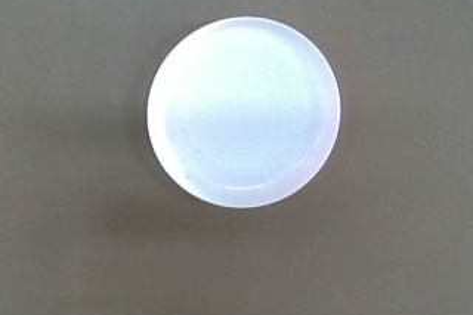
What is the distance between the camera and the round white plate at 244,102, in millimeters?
about 557 mm
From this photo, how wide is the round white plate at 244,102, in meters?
about 0.183 m
